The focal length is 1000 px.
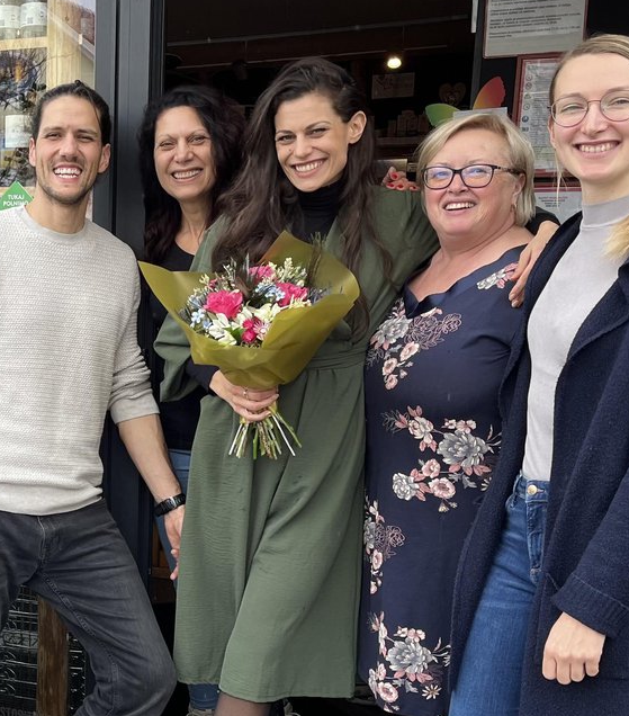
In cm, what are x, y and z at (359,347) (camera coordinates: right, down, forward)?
(10, -2, 236)

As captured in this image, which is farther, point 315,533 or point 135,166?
point 135,166

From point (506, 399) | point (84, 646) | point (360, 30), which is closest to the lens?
point (506, 399)

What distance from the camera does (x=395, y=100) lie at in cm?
810

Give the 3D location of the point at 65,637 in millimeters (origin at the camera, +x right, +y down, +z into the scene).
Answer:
(-763, 858, 2959)

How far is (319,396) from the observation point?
7.66 feet

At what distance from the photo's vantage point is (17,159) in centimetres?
307

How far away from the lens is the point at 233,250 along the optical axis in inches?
92.9

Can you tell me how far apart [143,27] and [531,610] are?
1.86 m

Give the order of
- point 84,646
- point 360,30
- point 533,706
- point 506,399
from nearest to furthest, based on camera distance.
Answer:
point 533,706, point 506,399, point 84,646, point 360,30

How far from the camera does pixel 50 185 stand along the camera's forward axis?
7.88 feet

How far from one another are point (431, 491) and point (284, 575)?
39 cm

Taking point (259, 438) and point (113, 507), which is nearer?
point (259, 438)

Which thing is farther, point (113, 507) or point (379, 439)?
point (113, 507)

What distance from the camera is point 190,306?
220 cm

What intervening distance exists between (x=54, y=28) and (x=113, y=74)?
0.32 meters

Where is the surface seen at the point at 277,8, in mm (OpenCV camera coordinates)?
(-276, -2491, 7369)

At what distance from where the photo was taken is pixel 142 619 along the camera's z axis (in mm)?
2434

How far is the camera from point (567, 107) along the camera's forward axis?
1826mm

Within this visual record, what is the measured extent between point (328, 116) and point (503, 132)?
392 millimetres

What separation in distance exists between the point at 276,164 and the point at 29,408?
0.83 meters

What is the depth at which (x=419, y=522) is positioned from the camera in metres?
2.28

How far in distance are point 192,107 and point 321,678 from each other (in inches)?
58.0
